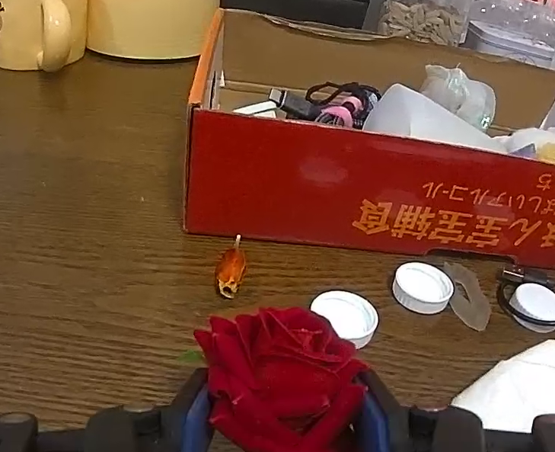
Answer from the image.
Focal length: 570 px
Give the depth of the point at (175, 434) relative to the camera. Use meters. The camera is 0.100 m from the point at (175, 434).
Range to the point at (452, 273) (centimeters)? Approximately 29.0 cm.
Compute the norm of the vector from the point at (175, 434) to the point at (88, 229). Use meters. About 0.205 m, straight-line.
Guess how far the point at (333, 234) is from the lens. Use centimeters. It's 29.3 cm away.
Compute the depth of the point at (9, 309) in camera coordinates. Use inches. 9.0 in, roughly.
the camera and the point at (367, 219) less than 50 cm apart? Yes
